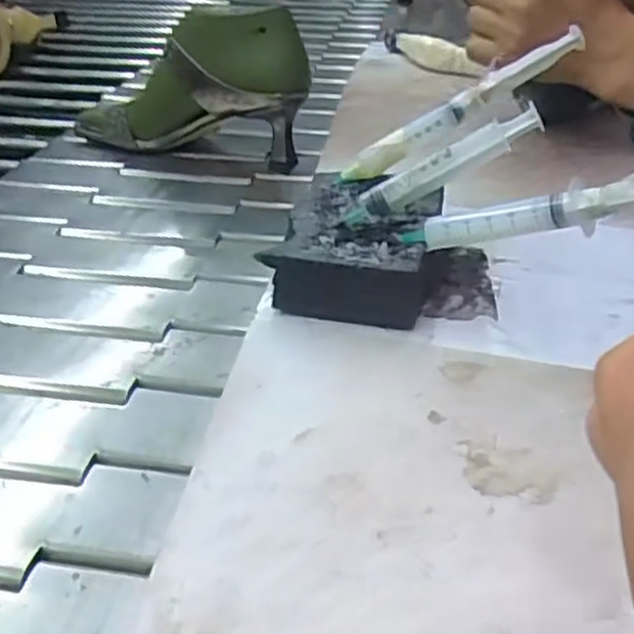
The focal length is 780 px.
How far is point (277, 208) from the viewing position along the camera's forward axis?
2.151 feet

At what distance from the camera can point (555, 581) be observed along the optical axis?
0.876 ft

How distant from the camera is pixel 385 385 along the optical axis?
1.180 ft

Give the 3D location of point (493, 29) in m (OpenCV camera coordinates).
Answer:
(0.136, -0.222, 0.613)

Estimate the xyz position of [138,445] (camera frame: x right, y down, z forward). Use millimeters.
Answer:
(-92, 66, 402)

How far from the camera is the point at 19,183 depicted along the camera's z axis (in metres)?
0.705

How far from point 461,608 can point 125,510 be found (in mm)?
173

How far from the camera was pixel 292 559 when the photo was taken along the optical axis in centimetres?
27.2

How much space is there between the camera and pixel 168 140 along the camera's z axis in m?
0.765

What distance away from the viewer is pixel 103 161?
30.08 inches

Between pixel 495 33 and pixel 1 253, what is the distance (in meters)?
0.412

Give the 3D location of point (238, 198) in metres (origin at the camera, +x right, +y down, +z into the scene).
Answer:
(-0.067, -0.101, 0.676)

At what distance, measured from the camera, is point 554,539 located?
0.283 meters

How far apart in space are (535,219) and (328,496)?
0.161 meters

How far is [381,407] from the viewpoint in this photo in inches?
13.60

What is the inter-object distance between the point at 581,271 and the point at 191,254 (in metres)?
0.284

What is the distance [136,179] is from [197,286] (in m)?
0.217

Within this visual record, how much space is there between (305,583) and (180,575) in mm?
43

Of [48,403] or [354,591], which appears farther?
[48,403]

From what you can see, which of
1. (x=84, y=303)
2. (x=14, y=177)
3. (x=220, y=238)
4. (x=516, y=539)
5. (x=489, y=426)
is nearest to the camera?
(x=516, y=539)

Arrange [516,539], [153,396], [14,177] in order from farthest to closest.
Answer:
1. [14,177]
2. [153,396]
3. [516,539]

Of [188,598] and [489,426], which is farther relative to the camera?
[489,426]

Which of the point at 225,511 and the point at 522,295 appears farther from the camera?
the point at 522,295
